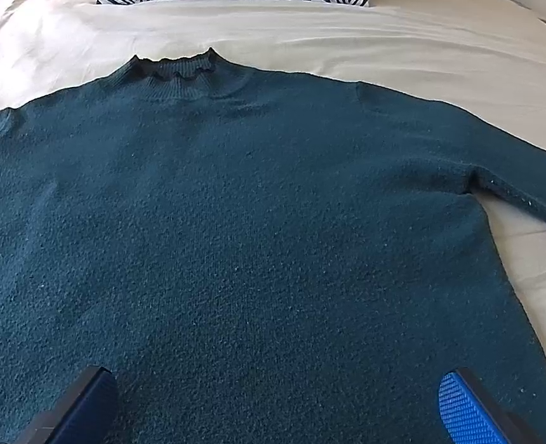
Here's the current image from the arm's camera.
- nearer the camera, the bed located at (x=510, y=60) or the dark teal knit sweater located at (x=225, y=244): The dark teal knit sweater
- est. distance the dark teal knit sweater located at (x=225, y=244) to pixel (x=197, y=314): 0.052 m
- pixel (x=480, y=175) distance to camera: 0.277 m
- 3D dist the bed located at (x=510, y=60) to pixel (x=480, y=175): 0.438 m
